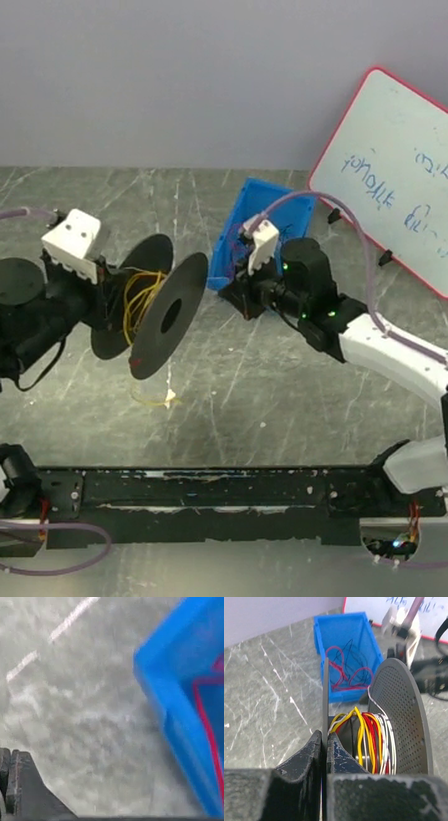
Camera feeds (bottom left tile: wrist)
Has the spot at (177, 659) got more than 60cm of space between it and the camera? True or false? false
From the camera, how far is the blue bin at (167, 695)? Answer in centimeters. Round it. I'd estimate 25cm.
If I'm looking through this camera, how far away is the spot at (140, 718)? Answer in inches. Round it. It's about 12in away.
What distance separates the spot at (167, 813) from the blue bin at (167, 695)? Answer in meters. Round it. My estimate is 0.08m.
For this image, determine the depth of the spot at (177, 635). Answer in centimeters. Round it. Estimated at 23cm.
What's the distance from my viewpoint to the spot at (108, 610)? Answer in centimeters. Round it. It's roughly 33cm from the lens.
